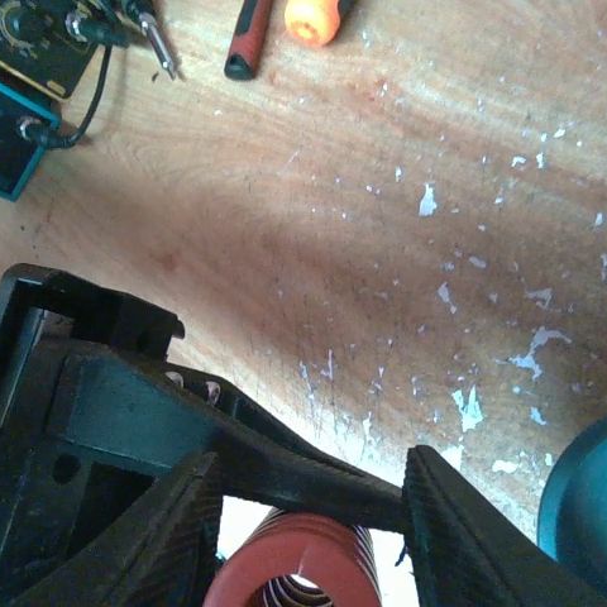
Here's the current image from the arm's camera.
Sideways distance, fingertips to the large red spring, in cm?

left by 0.2 centimeters

